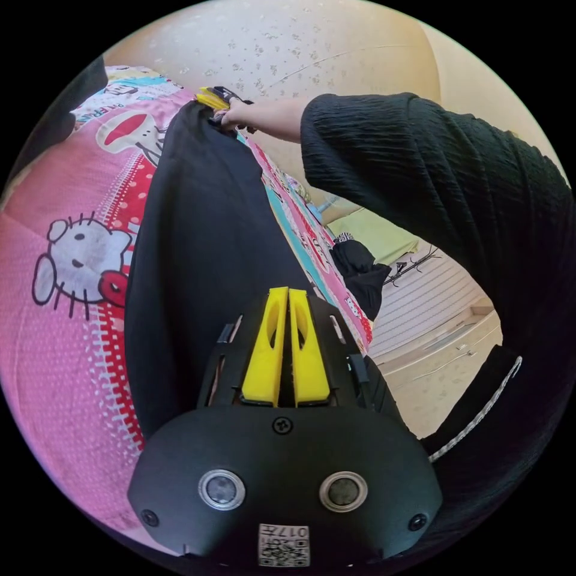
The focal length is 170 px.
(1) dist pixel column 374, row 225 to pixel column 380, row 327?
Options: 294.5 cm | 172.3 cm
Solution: 172.3 cm
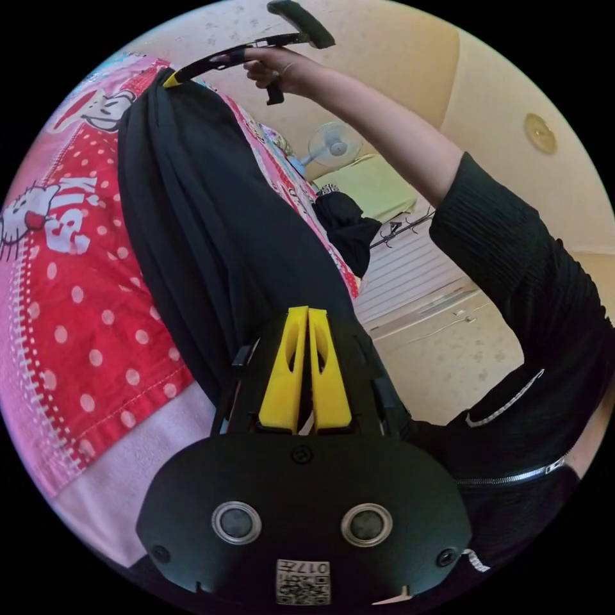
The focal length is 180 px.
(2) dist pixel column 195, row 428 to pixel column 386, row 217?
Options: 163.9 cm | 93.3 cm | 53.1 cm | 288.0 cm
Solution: 288.0 cm
